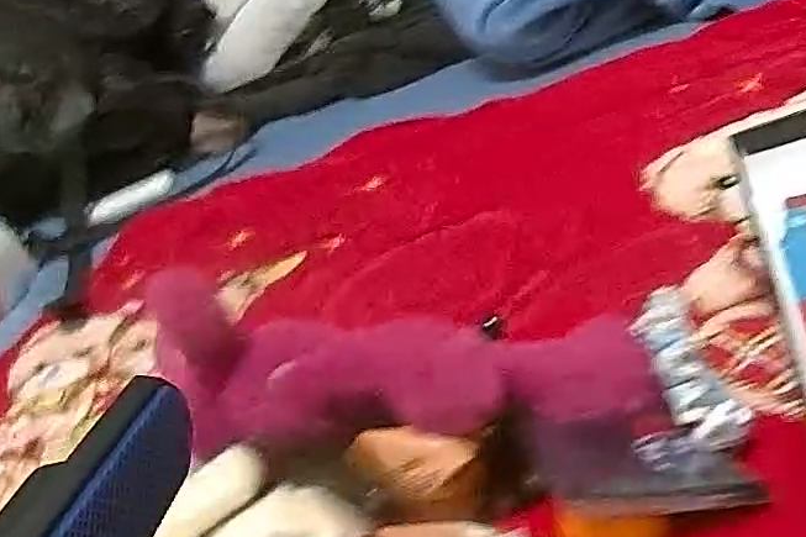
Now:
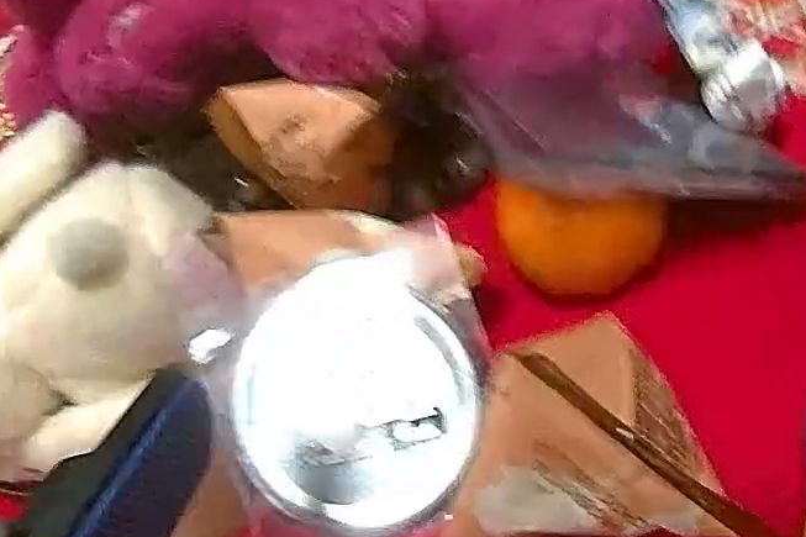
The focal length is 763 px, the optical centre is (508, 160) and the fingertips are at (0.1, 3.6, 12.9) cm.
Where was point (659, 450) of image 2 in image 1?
out of view
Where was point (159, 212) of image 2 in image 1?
[328, 523]
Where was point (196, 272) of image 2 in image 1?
out of view
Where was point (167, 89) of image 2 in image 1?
[314, 428]
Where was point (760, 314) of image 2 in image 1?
out of view
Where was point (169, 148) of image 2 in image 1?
[314, 462]
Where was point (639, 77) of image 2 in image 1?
[650, 423]
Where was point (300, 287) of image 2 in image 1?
out of view
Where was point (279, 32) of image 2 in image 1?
[401, 401]
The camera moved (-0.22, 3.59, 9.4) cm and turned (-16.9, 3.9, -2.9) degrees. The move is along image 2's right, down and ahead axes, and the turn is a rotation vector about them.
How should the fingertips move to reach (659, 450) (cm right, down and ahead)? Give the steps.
In image 1: out of view, so can't triangulate
Depth by eye ≈ 11.1 cm
Right of the camera ≈ 2.4 cm
Down from the camera ≈ 4.5 cm
From the fingertips = (right, down, depth) - fingertips = (2.4, 4.5, 11.1) - (0.1, 3.6, 12.9) = (2.3, 0.9, -1.8) cm
Between the fingers? maybe
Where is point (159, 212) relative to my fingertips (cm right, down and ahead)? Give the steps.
In image 1: (328, 523)
Lens distortion: noticeable, but triangulation still works here
With the camera's turn undone = (328, 523) rotated by (16.9, -3.9, 2.9) degrees = (279, 269)
Parallax in x = 279 - 159 = 120 px
Pixels from centre = 279 - 508 = -229 px
Depth = (focal length * move right - pixels from centre * move ahead) / parallax = (763 * (-0.22) - (-229) * 9.4) / 120 = (-167.86 - (-2152.6)) / 120 = 1984.74 / 120 = 16.5 cm
Right of the camera ≈ -8.1 cm
Down from the camera ≈ 1.2 cm
From the fingertips = (right, down, depth) - fingertips = (-8.1, 1.2, 16.5) - (0.1, 3.6, 12.9) = (-8.2, -2.4, 3.6) cm
Between the fingers? no
